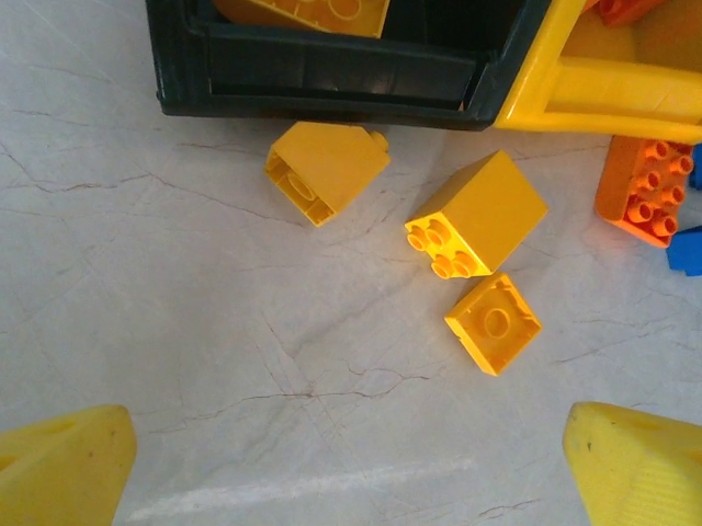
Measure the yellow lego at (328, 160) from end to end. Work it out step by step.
Actual size: about 3.1 cm
Edges: (294, 126), (360, 192)
Size in the image = sqrt((360 - 294)^2 + (192 - 126)^2) = 93 px
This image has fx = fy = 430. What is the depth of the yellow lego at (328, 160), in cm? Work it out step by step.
Distance from the camera = focal length * actual size / size in the image = 430 * 3.1 / 93 = 14.3 cm
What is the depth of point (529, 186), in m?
0.167
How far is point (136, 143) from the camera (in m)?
0.157
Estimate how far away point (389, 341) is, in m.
0.180
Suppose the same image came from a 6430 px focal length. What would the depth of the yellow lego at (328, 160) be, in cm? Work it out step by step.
Distance from the camera = focal length * actual size / size in the image = 6430 * 3.1 / 93 = 214.3 cm
